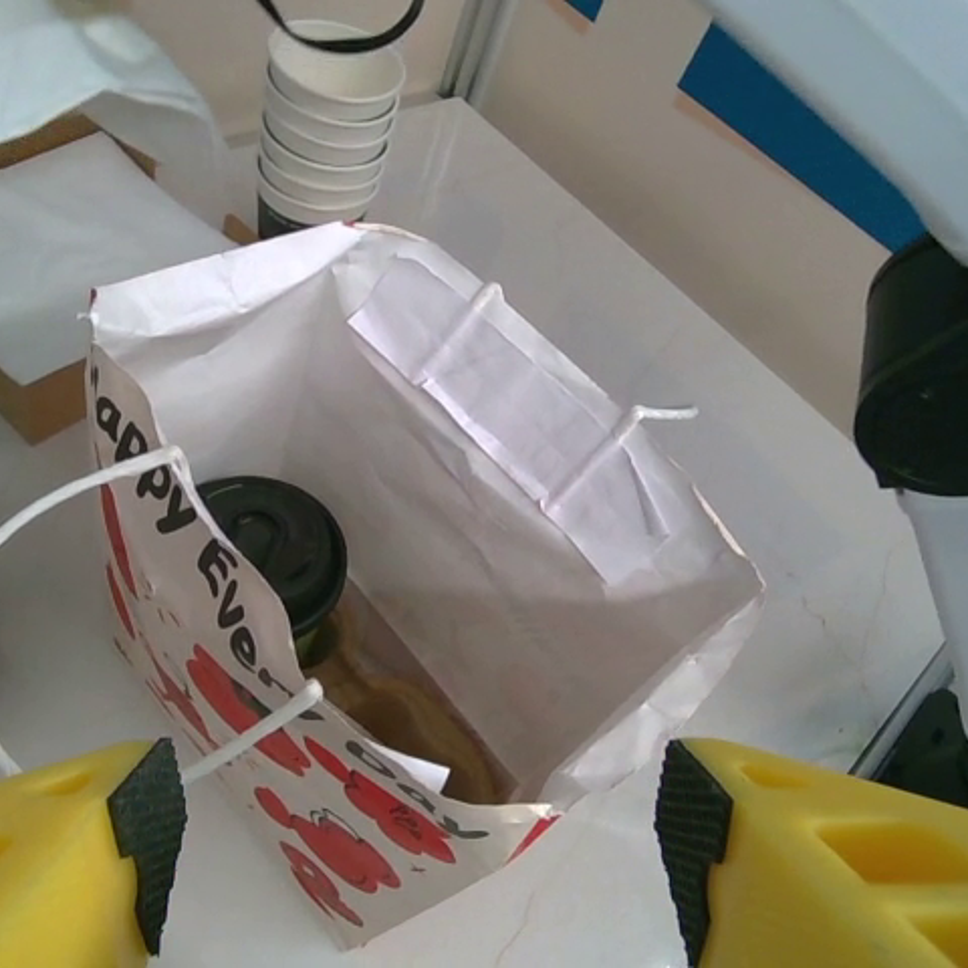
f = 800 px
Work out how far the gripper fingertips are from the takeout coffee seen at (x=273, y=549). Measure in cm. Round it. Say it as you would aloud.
Twenty-seven centimetres.

